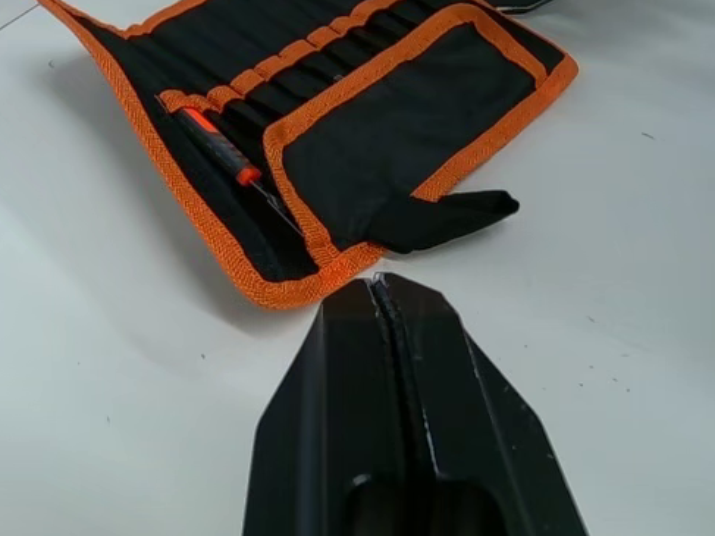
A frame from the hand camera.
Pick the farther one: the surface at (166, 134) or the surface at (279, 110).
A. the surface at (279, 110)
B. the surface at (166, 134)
A
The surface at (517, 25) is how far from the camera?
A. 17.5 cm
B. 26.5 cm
B
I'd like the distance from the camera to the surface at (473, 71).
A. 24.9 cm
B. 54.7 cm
A
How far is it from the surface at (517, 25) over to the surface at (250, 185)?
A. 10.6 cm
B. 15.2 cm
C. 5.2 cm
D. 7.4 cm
B
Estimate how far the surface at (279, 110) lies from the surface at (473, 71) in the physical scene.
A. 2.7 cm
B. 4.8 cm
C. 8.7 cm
C
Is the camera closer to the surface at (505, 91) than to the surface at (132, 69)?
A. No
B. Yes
A
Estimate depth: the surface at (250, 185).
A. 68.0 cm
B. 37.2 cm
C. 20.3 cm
C
